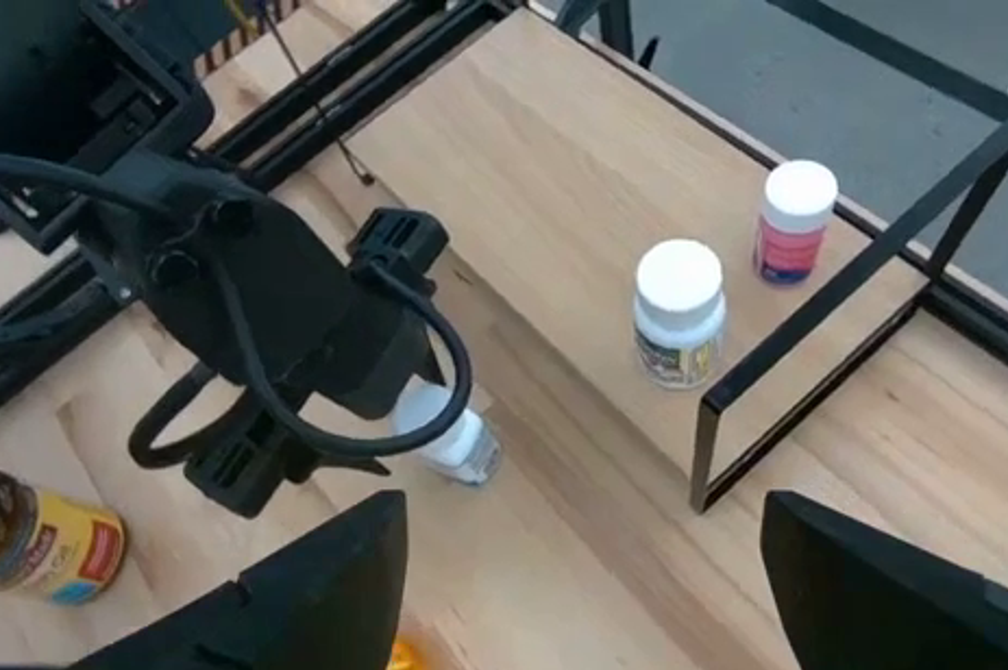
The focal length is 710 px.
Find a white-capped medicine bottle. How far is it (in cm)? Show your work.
Position in the image: (678, 303)
Endpoints: (634, 314), (726, 314)
Size in pixels = 726 - 634 = 92 px
Real size ≈ 4.8 cm
Distance from the camera = focal length · real size / size in pixels = 710 · 4.8 / 92 = 37.0 cm
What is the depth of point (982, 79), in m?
1.540
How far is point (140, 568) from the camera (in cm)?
51.4
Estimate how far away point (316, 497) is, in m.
0.509
